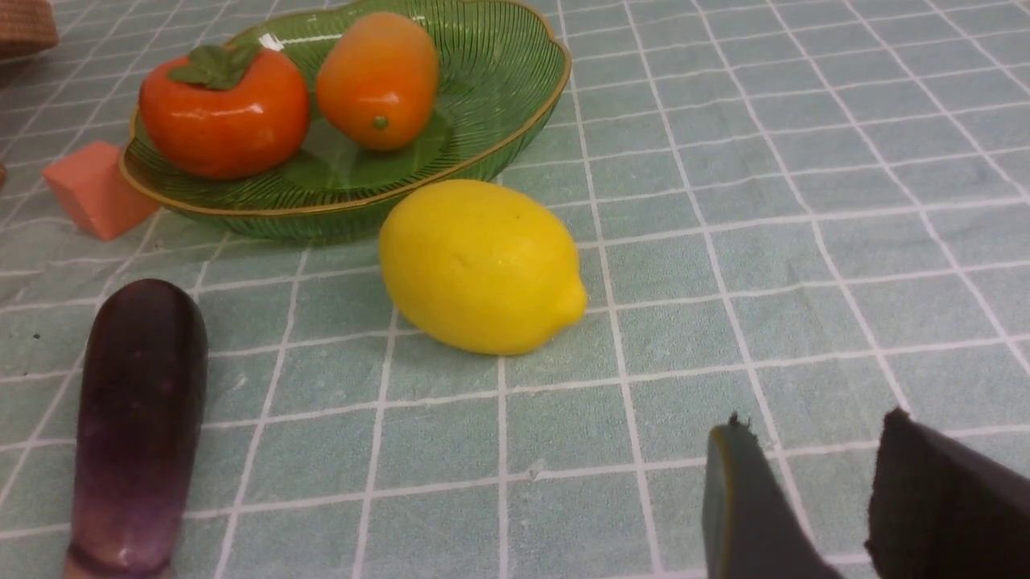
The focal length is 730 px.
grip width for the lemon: 3.0 inches.
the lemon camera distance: 10.3 inches.
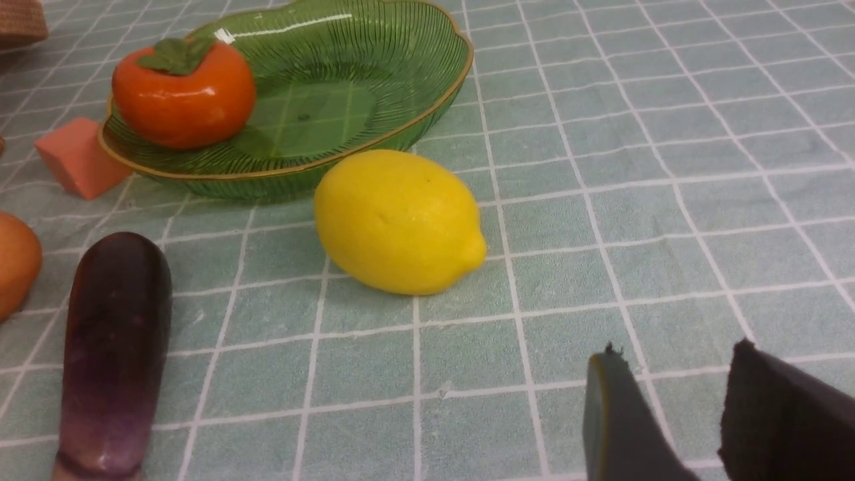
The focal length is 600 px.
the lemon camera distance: 10.3 inches.
